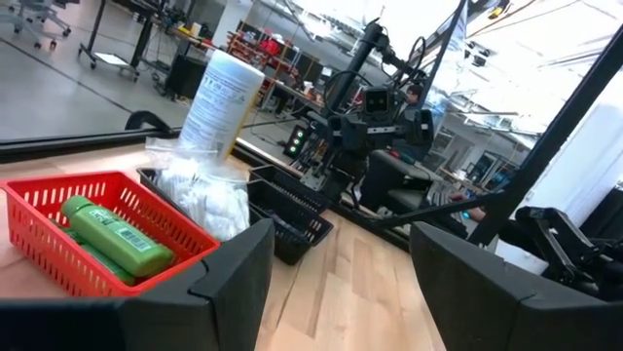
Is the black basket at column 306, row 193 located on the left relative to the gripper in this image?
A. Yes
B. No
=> A. Yes
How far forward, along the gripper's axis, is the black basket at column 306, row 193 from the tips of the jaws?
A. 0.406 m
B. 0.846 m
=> A. 0.406 m
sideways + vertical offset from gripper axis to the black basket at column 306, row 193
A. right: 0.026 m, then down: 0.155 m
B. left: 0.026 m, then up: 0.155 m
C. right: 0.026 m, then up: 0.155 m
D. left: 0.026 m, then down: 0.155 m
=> D. left: 0.026 m, then down: 0.155 m
